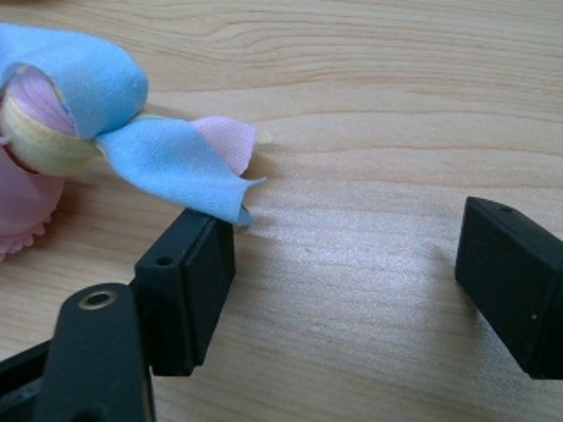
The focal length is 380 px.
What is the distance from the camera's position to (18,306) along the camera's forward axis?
0.348 ft

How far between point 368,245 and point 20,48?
0.312 ft

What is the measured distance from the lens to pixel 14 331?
0.337 feet

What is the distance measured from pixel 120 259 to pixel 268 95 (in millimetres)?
73

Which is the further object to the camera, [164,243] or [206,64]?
[206,64]

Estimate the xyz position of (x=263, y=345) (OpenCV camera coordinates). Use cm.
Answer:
(-0.4, 3.3, 9.6)

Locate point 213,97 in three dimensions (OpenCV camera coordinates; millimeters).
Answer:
(-24, -40, 138)

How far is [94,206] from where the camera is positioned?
0.120 metres

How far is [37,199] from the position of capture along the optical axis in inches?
3.76

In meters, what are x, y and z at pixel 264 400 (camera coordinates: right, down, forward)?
(-0.004, 0.044, 0.090)

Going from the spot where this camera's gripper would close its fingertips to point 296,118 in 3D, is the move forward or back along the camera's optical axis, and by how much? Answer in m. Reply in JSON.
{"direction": "forward", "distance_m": 0.020}

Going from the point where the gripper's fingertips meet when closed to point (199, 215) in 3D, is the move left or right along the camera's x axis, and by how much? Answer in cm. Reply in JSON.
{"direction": "left", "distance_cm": 3.6}

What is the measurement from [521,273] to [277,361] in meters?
0.059

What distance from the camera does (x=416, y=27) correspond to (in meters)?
0.151

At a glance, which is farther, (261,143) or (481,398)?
(261,143)

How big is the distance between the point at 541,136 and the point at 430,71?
4.5 centimetres

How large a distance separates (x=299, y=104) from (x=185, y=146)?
0.057 m

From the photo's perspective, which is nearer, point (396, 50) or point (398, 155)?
point (398, 155)

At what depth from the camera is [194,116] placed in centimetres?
13.5

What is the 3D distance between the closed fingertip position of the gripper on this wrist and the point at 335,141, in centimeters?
3.2

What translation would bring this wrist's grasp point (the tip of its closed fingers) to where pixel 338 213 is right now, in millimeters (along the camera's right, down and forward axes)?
(-2, -6, 1)

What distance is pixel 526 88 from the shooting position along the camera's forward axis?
5.14 inches

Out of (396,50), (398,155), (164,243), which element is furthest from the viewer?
(396,50)

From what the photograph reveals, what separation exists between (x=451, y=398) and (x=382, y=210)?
0.052 m

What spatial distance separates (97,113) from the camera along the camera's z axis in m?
0.086

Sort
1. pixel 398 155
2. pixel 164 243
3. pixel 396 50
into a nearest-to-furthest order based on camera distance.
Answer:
1. pixel 164 243
2. pixel 398 155
3. pixel 396 50

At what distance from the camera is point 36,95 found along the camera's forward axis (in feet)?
0.273
